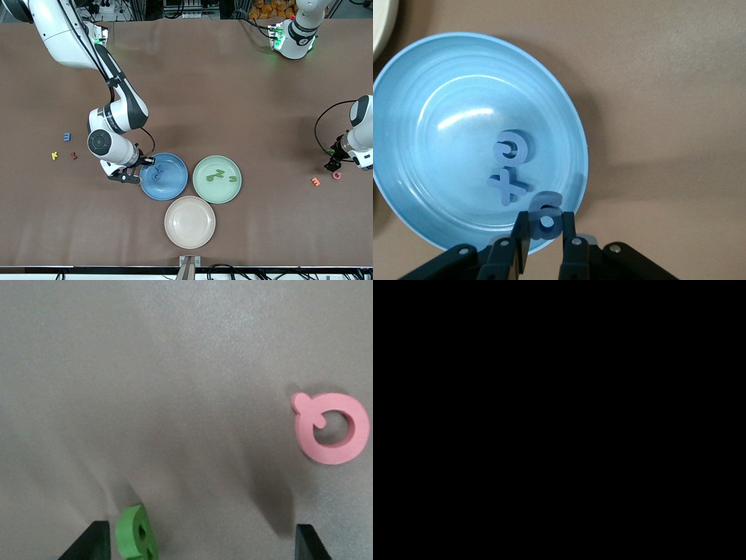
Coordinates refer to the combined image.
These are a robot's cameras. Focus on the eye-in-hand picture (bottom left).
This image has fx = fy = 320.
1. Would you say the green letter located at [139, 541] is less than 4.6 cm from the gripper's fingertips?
yes
